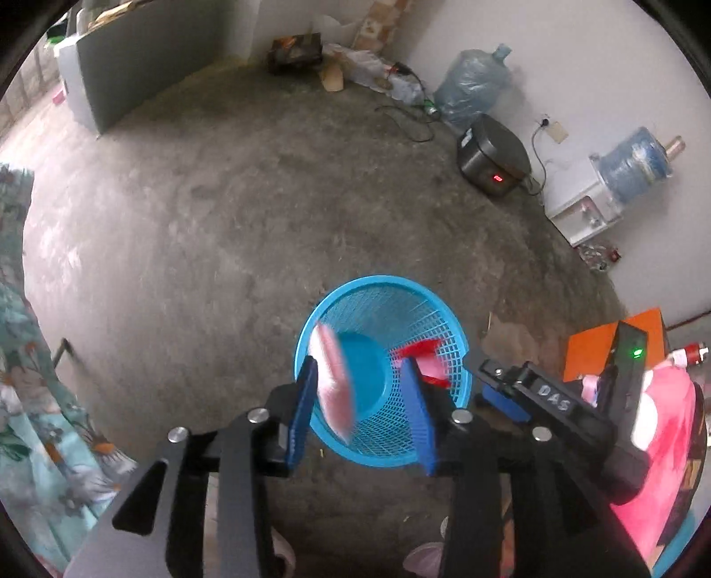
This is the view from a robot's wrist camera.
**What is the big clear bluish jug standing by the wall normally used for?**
It is normally used to hold drinking water.

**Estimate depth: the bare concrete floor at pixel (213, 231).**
Looks like 0.520 m.

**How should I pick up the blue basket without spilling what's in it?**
Grip the rim and keep it level

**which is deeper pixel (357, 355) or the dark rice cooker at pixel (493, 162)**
The dark rice cooker at pixel (493, 162).

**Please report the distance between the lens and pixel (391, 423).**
Looks like 0.438 m.

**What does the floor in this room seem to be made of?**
Bare concrete

